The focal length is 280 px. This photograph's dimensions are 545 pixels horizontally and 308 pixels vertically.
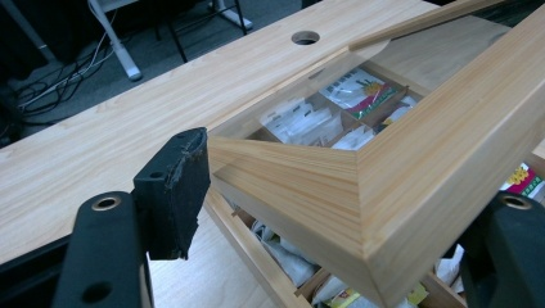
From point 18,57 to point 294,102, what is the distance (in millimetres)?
2169

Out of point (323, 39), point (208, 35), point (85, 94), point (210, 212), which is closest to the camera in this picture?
point (210, 212)

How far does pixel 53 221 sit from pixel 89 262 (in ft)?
1.042

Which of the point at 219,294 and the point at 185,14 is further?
the point at 185,14

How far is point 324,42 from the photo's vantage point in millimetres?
476

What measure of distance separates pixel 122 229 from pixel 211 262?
21.0cm

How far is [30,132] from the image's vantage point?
1392 millimetres

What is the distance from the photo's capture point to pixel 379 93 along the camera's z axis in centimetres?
27.8

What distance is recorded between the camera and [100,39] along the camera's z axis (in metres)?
1.869

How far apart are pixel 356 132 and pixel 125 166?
0.272m

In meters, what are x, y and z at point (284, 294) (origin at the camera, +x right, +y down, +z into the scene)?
(0.007, 0.084, 0.167)

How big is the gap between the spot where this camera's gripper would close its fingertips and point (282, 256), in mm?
121

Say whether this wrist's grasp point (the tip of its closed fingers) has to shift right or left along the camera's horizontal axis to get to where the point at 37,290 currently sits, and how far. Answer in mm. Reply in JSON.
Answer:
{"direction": "left", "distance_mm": 58}

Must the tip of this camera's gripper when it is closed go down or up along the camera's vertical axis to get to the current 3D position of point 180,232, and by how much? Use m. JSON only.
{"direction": "down", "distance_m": 0.028}

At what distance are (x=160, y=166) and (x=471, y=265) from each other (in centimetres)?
8.8

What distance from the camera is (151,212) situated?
78 millimetres

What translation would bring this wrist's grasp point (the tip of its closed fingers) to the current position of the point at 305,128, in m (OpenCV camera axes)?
(0.026, -0.019, 0.156)

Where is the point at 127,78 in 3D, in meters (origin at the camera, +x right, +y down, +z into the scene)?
(-0.851, -0.443, 1.630)

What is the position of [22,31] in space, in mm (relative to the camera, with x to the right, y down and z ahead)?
(-1504, -740, 1668)

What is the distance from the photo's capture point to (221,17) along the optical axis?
6.665 ft

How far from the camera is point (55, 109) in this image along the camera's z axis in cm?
150.3

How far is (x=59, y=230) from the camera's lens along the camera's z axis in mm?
290

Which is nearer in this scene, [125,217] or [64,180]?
[125,217]

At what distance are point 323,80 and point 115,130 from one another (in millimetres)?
286

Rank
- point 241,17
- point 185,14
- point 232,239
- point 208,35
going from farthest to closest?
point 185,14
point 208,35
point 241,17
point 232,239

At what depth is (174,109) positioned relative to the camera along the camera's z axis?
397mm

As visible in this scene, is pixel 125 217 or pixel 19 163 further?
pixel 19 163
